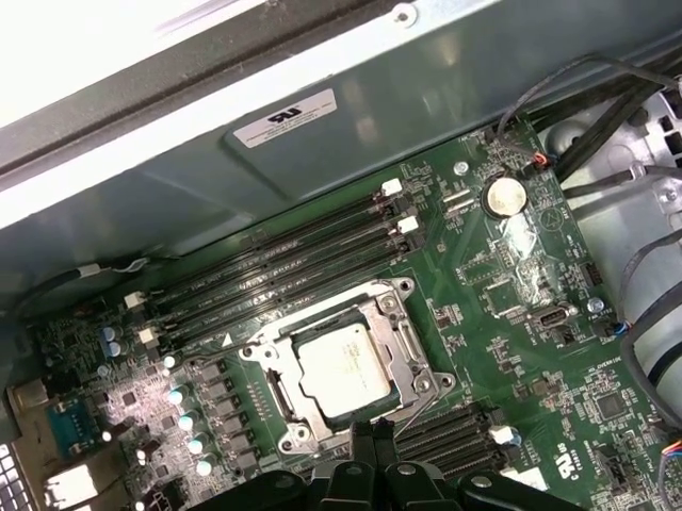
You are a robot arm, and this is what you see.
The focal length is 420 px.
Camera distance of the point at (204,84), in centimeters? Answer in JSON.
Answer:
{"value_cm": 8.4}
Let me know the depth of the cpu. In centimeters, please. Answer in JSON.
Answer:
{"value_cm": 22.1}
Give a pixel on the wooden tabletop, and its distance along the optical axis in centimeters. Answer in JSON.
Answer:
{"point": null, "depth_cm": null}
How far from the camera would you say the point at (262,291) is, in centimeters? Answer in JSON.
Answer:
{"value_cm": 23.2}
